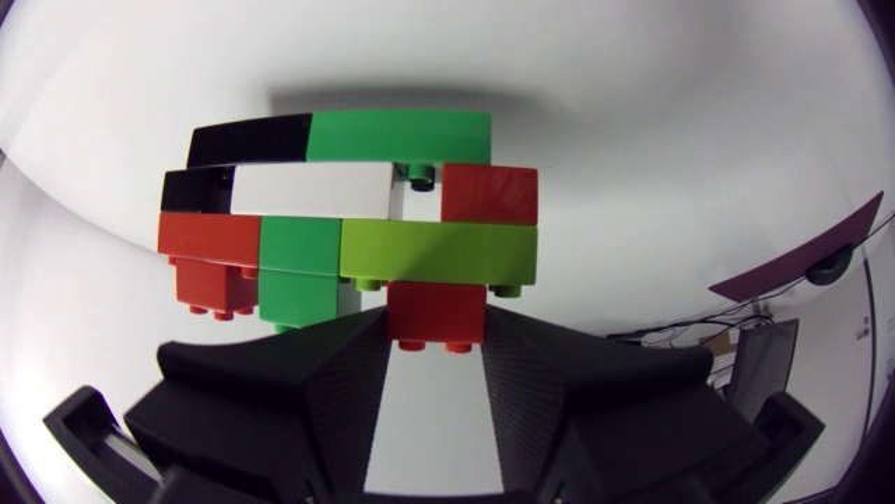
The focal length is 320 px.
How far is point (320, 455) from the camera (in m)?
0.04
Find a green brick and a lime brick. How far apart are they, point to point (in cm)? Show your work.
Green brick: at (355, 135), depth ≈ 10.3 cm
Lime brick: at (445, 252), depth ≈ 9.9 cm
Difference across the image ≈ 5.0 cm
Depth difference = 10.3 - 9.9 = 0.4 cm
Distance = sqrt(difference across the image^2 + depth difference^2) = sqrt(5.0^2 + 0.4^2) = 5.0 cm
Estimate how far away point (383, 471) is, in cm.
51.3
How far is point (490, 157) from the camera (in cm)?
10.2
